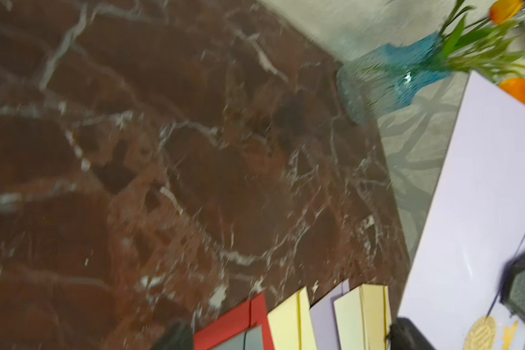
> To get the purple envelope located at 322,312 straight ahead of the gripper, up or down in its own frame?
down
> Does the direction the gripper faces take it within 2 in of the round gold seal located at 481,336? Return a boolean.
false
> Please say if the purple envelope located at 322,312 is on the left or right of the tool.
right
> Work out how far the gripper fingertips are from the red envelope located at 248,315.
~22.4 cm
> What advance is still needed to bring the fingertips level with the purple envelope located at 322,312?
~20.6 cm
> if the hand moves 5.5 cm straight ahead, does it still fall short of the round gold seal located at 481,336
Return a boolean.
false
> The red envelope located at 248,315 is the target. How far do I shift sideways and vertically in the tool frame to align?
4.1 cm to the left; 17.1 cm down
